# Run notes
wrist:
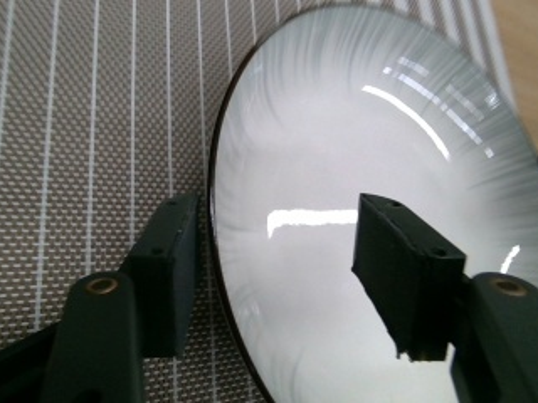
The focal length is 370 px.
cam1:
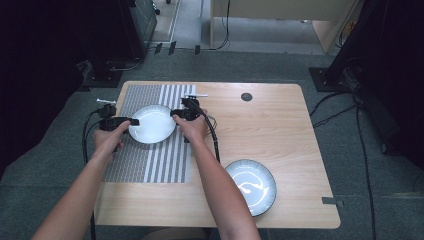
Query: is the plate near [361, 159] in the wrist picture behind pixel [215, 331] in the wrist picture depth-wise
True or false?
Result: True.
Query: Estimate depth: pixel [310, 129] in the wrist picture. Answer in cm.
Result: 14.9
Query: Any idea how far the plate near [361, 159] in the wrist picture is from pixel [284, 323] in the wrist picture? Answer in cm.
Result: 8.0
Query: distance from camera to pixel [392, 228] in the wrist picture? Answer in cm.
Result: 8.4
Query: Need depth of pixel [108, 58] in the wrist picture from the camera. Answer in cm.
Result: 12.2
